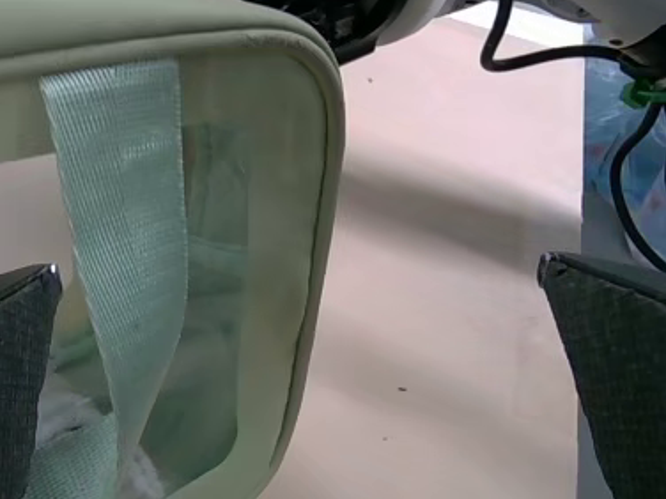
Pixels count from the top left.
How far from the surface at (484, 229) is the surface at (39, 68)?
~11.7 inches
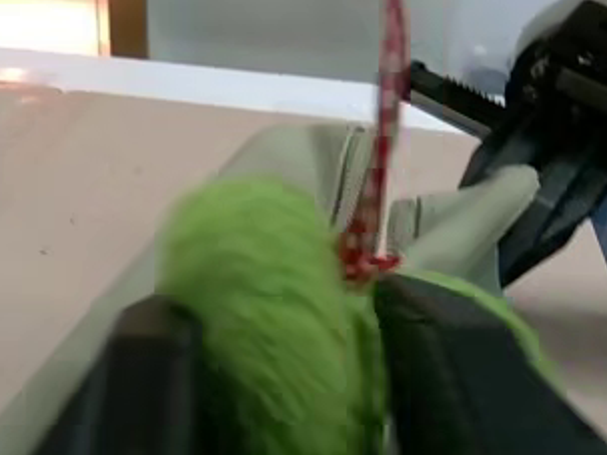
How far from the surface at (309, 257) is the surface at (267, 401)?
~0.7 inches
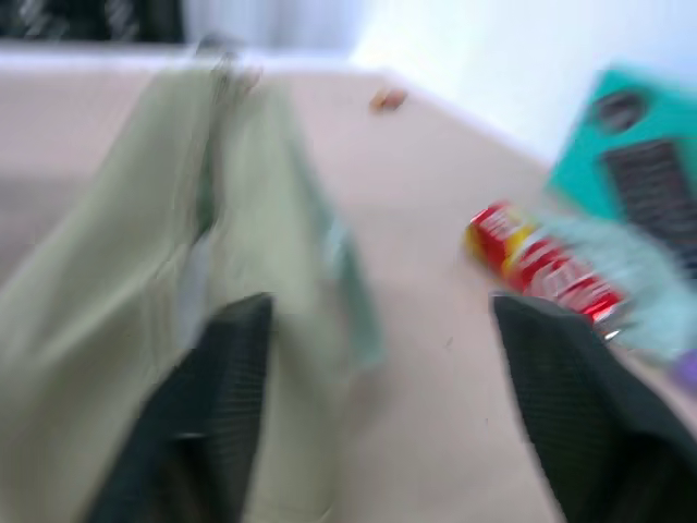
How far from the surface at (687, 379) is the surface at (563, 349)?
~12.6 inches
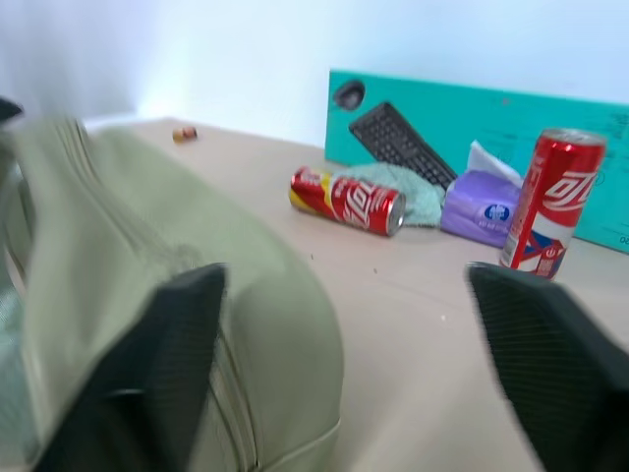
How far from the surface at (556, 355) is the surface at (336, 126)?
~25.3 inches
